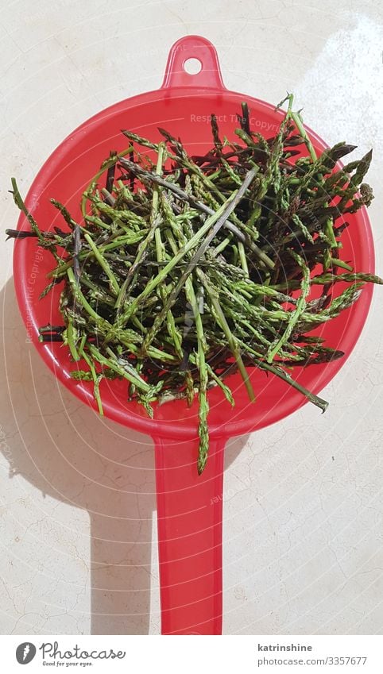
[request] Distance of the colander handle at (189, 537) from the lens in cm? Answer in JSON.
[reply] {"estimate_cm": 63.3}
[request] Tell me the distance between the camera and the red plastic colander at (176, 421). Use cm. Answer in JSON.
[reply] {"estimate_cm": 62.7}
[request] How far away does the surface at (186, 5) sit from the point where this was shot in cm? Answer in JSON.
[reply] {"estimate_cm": 74.0}
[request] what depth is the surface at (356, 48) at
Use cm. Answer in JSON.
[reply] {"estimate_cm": 74.4}
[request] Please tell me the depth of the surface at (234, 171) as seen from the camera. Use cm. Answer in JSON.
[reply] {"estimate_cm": 61.8}
